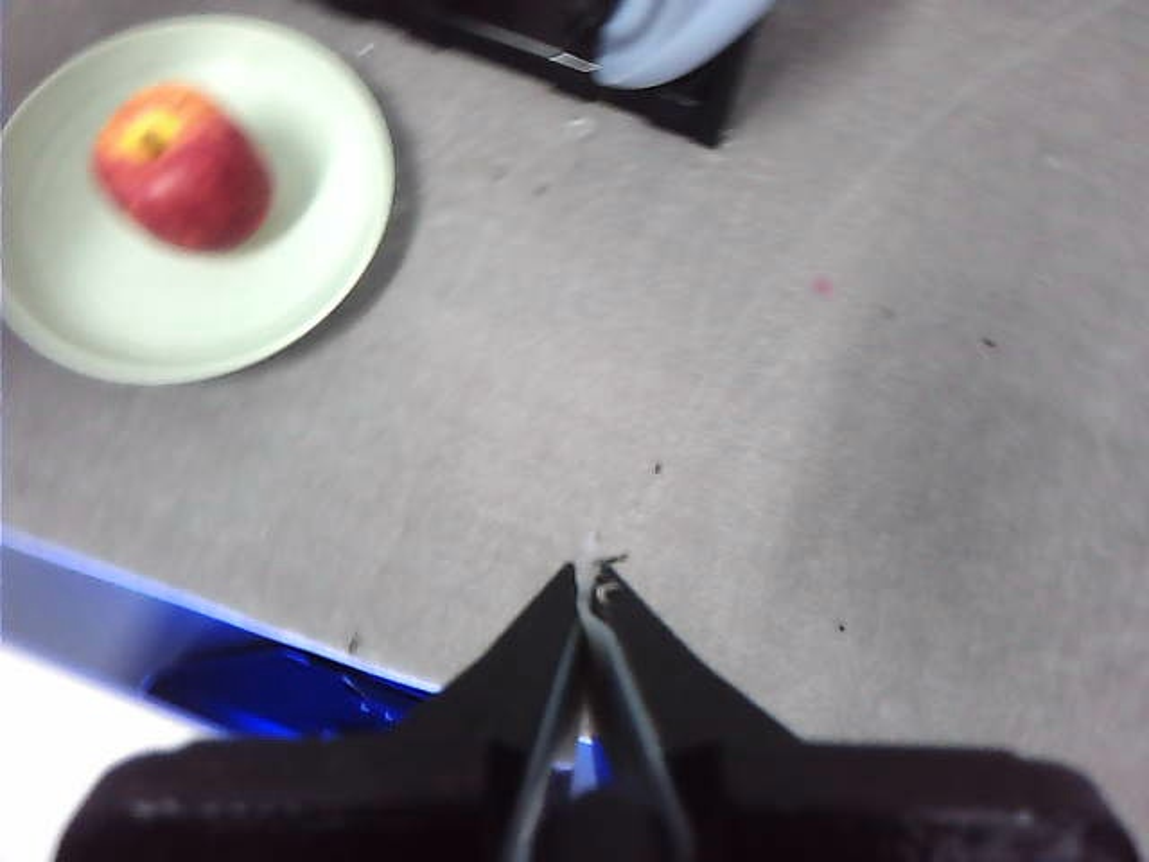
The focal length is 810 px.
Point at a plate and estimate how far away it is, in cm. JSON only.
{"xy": [114, 304], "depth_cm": 40.4}
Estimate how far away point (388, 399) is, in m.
0.400
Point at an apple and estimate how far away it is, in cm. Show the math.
Pixel: (176, 166)
Endpoints: (136, 220), (234, 122)
Apparent size = √((234 - 136)² + (220 - 122)²) = 139 px
Actual size ≈ 6.2 cm
Distance = focal length · actual size / apparent size = 810 · 6.2 / 139 = 36.1 cm
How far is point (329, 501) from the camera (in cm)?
38.5
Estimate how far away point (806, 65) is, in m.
0.468
